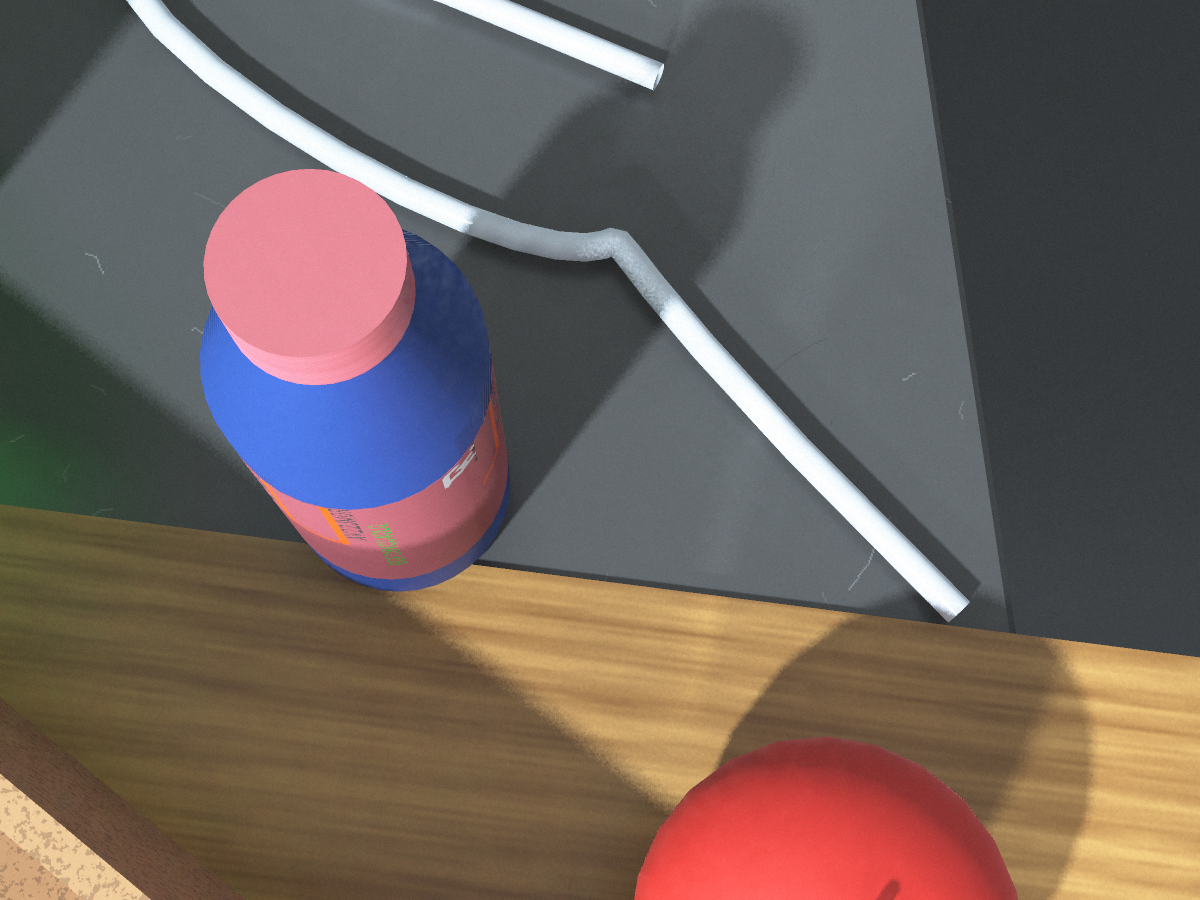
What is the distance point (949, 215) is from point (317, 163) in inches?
6.11

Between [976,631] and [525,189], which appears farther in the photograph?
[525,189]

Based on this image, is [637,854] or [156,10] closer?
[637,854]

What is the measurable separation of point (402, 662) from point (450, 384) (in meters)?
0.107

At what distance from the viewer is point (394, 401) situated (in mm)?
251

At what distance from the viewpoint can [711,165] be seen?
1.261ft

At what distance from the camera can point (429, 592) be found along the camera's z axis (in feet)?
1.156

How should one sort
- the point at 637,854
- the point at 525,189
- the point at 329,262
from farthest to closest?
the point at 525,189
the point at 637,854
the point at 329,262

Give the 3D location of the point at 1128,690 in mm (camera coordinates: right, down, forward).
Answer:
(118, 54, 349)

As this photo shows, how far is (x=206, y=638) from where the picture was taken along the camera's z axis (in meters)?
0.349

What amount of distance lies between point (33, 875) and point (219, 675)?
0.056 metres

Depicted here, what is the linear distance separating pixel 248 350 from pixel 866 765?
0.451ft

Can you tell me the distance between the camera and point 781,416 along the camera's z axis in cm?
35.8

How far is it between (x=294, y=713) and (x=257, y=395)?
116mm

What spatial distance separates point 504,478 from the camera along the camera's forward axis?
0.337m

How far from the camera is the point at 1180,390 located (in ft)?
3.451

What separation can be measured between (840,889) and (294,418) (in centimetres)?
12.3

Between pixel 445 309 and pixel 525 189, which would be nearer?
pixel 445 309

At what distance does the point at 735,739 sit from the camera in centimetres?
34.4

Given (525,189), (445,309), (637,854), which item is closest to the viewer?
(445,309)

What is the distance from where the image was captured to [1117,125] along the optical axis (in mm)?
1105

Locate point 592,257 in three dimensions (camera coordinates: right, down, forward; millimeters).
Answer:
(-2, -46, 370)

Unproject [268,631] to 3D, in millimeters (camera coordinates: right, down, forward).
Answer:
(-74, 41, 349)
